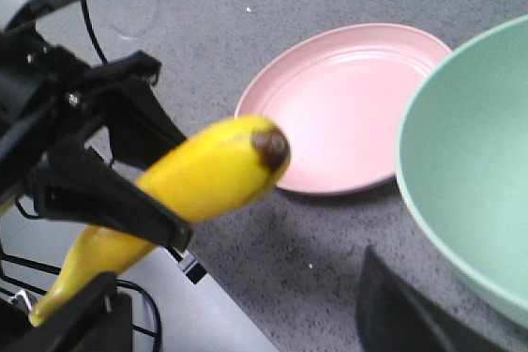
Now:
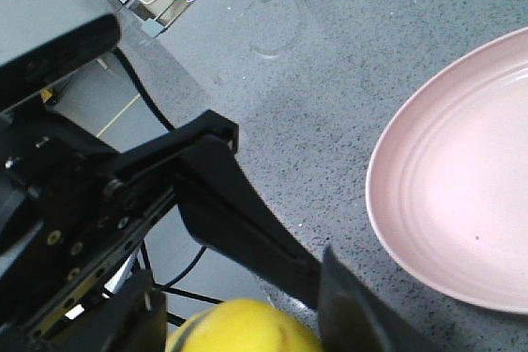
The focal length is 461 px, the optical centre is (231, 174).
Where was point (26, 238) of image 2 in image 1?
[42, 109]
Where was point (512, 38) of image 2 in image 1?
[328, 35]
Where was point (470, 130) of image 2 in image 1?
[300, 94]
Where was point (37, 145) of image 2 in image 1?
[44, 48]
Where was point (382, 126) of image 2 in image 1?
[241, 90]
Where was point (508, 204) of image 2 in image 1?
[321, 139]
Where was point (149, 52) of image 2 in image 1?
hidden
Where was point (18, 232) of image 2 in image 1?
[33, 105]
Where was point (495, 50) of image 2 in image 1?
[318, 42]
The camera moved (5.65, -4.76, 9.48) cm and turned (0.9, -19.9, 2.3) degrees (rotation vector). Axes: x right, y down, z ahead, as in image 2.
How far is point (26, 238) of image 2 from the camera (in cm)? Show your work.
Same point in image 1: (42, 109)
Lens distortion: small
With the camera's turn undone = (42, 109) rotated by (-0.9, 19.9, -2.3) degrees = (210, 125)
Shift in x = 210 − 26 = 184 px
Pixels from centre = 210 − 231 = -21 px
Depth = (focal length × move right − pixels from centre × move ahead) ÷ shift = (461 × 5.65 − (-21) × 9.48) ÷ 184 = (2604.65 − (-199.08)) ÷ 184 = 2803.73 ÷ 184 = 15.2 cm
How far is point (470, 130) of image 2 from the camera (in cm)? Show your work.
Same point in image 1: (300, 94)
Lens distortion: small
With the camera's turn undone = (300, 94) rotated by (-0.9, 19.9, -2.3) degrees = (476, 86)
Shift in y = 86 − 130 = -44 px
Pixels from centre = 86 − 174 = -88 px
Depth = (focal length × move down − pixels from centre × move ahead) ÷ shift = (461 × (-4.76) − (-88) × 9.48) ÷ (-44) = (-2194.36 − (-834.24)) ÷ (-44) = -1360.12 ÷ (-44) = 30.9 cm
